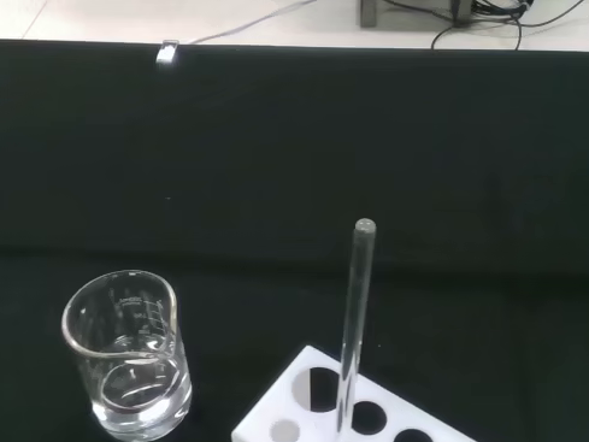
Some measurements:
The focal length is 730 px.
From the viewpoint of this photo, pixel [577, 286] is 22.7 inches away.
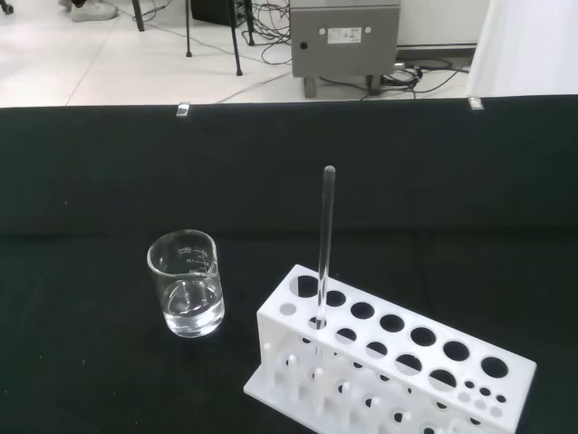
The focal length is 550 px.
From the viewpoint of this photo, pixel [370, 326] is 19.0 inches away.
